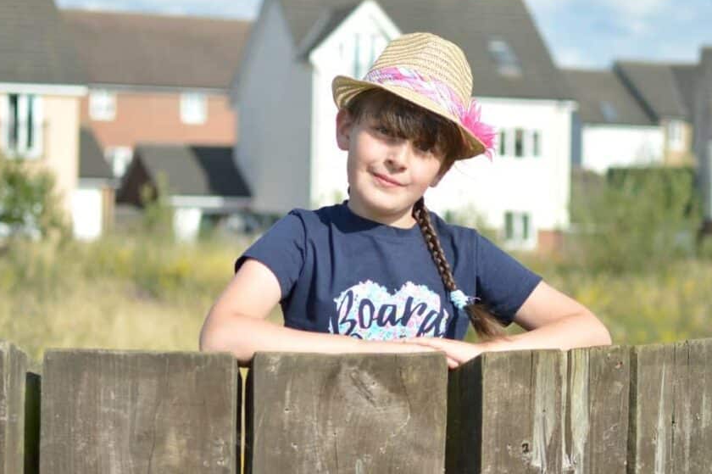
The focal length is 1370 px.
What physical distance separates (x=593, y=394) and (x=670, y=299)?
15148mm

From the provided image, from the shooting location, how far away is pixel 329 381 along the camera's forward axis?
8.69ft

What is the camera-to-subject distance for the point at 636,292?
18.3 m

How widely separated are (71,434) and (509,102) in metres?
44.1

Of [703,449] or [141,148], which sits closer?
[703,449]

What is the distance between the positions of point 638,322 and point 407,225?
41.4ft

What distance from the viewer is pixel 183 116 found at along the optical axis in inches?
2628

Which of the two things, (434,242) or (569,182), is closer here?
(434,242)

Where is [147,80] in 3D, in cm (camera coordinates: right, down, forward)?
(-1006, -758, 6614)

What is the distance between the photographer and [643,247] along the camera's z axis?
2327 centimetres

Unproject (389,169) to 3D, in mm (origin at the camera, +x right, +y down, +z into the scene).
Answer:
(80, -162, 3269)

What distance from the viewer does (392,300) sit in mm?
3281

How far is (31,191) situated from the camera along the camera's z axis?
33.7 m

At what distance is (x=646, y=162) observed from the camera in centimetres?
2501

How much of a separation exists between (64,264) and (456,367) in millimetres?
18556

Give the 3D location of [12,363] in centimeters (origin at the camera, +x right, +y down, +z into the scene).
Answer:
(-65, 24, 261)

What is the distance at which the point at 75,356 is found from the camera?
8.54 ft

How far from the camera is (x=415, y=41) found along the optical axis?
339cm

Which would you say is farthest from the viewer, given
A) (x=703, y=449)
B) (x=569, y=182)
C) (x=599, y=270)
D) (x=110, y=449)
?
(x=569, y=182)

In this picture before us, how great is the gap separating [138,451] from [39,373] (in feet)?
1.23

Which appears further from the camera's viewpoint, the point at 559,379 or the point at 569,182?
the point at 569,182

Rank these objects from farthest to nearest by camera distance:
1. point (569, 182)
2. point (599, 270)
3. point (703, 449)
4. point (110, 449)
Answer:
point (569, 182) → point (599, 270) → point (703, 449) → point (110, 449)

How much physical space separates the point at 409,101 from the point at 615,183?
22032 millimetres
